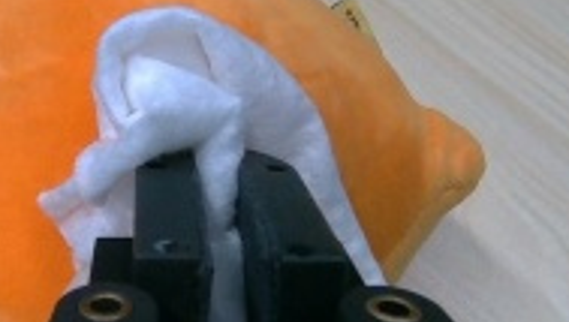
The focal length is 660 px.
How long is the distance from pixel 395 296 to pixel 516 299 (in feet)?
0.429

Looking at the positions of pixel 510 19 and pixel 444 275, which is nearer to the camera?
pixel 444 275

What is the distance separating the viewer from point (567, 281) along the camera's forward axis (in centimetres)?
19.8

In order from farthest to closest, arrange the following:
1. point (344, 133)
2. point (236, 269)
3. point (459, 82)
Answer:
point (459, 82) → point (344, 133) → point (236, 269)

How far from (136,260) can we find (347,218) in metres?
0.049

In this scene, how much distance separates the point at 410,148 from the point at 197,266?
0.242ft

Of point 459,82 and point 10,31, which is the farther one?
point 459,82

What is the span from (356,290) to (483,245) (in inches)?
5.35

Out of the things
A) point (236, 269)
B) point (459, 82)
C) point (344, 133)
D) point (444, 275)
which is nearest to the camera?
point (236, 269)

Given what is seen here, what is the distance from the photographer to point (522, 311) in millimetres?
192

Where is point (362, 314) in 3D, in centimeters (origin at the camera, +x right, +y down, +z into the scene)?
(0.8, 1.6, 7.1)

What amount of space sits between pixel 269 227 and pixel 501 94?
175mm

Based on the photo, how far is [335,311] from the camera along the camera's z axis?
2.91 inches

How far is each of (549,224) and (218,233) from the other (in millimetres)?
141

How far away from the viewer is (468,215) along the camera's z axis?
209 mm

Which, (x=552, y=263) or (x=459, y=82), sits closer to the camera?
(x=552, y=263)

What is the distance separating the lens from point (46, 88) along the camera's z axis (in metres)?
0.104

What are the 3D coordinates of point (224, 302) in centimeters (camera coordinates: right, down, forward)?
(-0.8, 1.9, 8.9)

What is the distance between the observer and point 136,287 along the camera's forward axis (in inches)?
2.76

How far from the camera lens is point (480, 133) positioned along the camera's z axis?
228 mm

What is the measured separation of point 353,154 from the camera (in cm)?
12.5

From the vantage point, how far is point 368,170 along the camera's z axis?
12.8cm

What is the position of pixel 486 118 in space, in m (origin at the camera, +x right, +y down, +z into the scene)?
(0.064, -0.014, 0.232)
